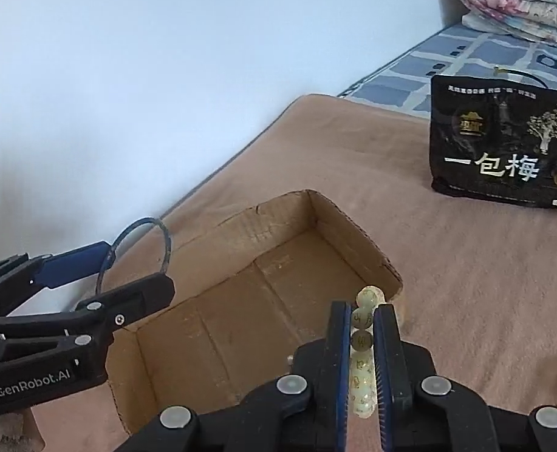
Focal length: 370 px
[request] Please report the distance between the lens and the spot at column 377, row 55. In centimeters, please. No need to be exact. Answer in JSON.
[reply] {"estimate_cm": 77}
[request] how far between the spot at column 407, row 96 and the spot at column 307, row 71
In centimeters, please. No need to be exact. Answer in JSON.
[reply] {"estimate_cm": 20}
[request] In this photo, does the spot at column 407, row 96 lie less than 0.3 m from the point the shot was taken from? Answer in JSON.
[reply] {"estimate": false}
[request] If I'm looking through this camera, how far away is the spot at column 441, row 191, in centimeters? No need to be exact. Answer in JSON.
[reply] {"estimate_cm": 43}
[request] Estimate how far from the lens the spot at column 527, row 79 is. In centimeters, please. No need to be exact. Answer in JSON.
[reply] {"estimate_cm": 60}
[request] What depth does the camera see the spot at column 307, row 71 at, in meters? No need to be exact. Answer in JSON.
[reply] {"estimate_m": 0.64}
